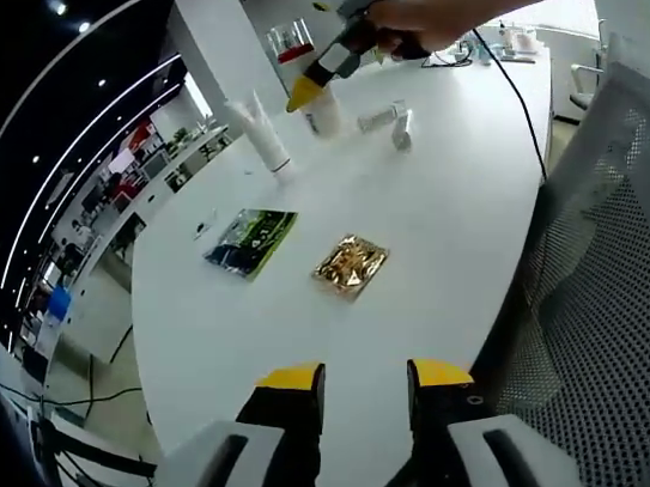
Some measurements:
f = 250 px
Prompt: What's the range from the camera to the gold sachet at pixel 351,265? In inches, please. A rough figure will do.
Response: 10 inches

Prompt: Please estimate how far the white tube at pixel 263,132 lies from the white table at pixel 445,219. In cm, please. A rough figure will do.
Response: 32 centimetres

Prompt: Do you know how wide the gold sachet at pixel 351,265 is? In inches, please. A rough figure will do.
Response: 2 inches

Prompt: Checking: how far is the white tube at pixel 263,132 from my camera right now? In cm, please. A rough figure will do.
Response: 37 centimetres

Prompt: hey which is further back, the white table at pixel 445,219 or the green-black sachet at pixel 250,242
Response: The green-black sachet

